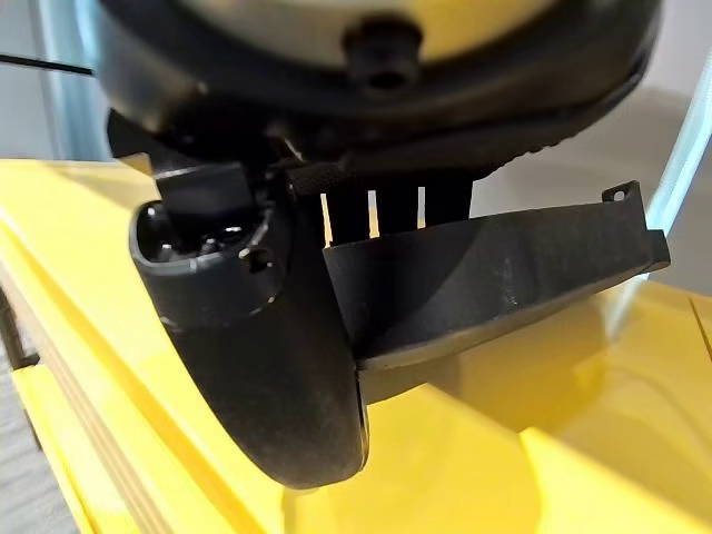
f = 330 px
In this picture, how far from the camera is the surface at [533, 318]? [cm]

13 cm

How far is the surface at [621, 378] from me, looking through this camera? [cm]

18 cm

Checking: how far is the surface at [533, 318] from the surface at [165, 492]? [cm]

15 cm

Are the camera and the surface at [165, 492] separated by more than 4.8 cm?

Yes

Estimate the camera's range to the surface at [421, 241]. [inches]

4 in

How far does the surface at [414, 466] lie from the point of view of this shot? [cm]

12 cm

